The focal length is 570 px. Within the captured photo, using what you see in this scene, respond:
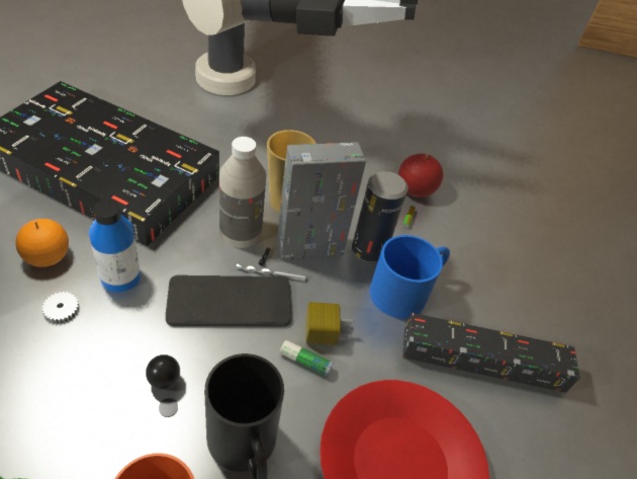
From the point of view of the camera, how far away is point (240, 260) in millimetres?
794

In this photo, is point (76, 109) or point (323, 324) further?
point (76, 109)

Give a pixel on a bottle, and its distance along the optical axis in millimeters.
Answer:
(114, 247), 670 millimeters

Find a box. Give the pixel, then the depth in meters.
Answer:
[319, 198], 0.728 meters

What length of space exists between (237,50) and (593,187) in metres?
0.68

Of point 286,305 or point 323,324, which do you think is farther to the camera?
point 286,305

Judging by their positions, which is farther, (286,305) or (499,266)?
(499,266)

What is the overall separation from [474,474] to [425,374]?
0.430ft

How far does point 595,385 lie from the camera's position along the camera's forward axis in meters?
0.73

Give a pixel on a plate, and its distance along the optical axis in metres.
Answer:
(403, 463), 0.626 metres

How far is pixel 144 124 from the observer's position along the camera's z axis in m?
0.89

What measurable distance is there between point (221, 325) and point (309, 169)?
22.6 cm

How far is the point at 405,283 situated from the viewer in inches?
27.92

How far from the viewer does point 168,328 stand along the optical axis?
705 millimetres

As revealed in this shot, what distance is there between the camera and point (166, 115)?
39.21 inches

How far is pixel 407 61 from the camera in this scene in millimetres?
1228

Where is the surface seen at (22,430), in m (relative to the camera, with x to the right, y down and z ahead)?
(-0.318, 0.206, 0.597)

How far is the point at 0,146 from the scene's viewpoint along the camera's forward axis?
2.672 feet

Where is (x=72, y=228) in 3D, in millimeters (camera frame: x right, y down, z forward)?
(-352, -16, 795)

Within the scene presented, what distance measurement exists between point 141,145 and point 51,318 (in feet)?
0.99
